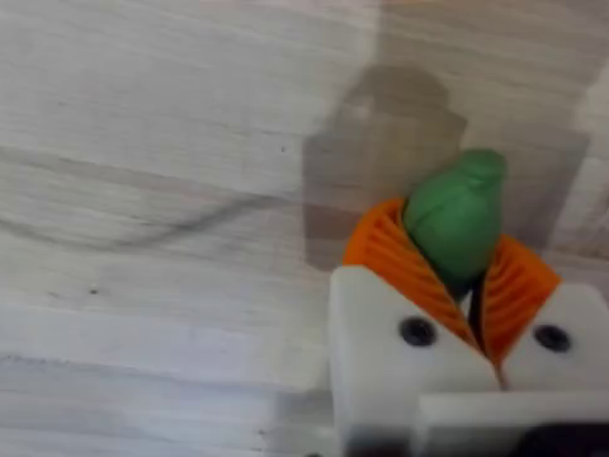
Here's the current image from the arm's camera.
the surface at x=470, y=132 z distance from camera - 17.2 cm
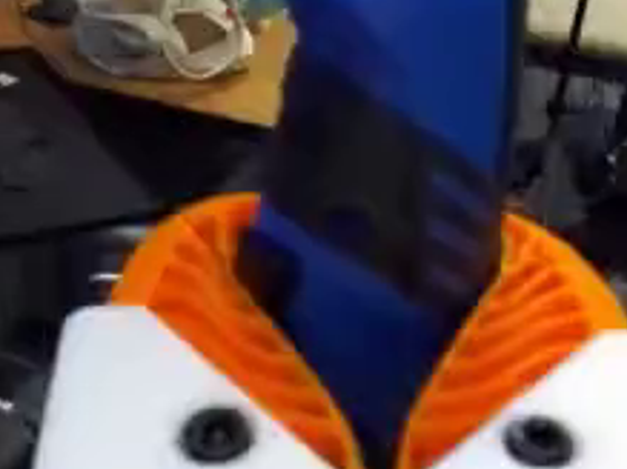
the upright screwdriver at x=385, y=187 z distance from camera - 16.4 cm
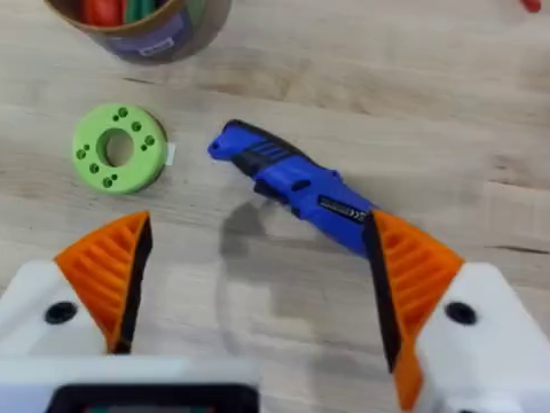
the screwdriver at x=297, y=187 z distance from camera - 35.1 cm
